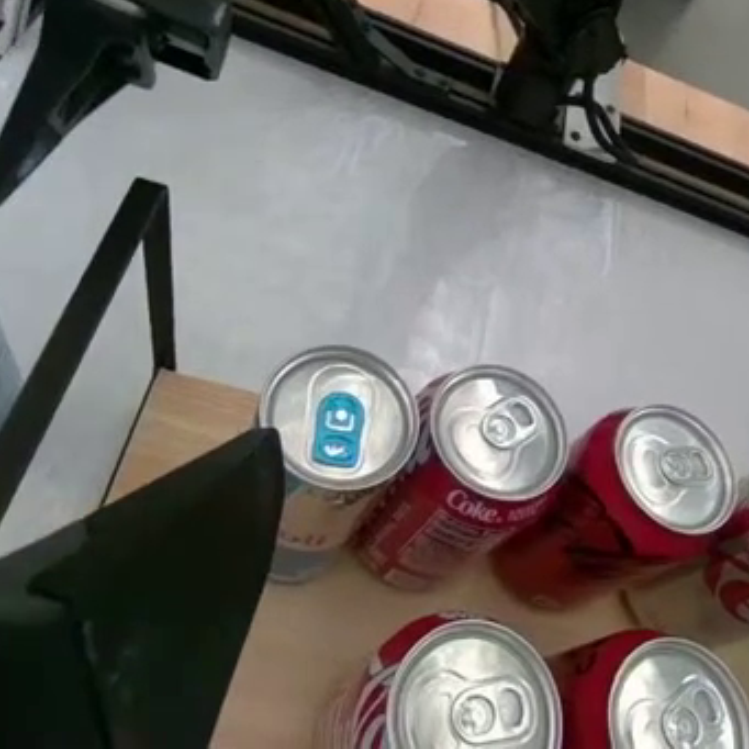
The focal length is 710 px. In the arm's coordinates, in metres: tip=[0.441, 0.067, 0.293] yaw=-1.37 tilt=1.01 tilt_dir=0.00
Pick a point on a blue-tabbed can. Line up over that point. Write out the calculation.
Blue-tabbed can: pixel (339, 425)
Where the gripper would land: (354, 676)
Gap right in the image ≈ -0.019 m
Gap up in the image ≈ 0.066 m
Image right, in the arm's axes = (cos(yaw), sin(yaw)) = (cos(-1.37), sin(-1.37)) = (0.199, -0.980)
Image up, in the arm's axes = (-sin(yaw), cos(yaw)) = (0.980, 0.199)
Move = gap right × image right + gap up × image up = -0.019 × (0.199, -0.980) + 0.066 × (0.980, 0.199) = (0.061, 0.032) m
Target = tip + move = (0.441, 0.067) + (0.061, 0.032) = (0.502, 0.099) m
Length of the move = √(0.061² + 0.032²) = 0.069 m
Lined up before moving (within 0.02 m)? 0.069 ≥ 0.02, so no
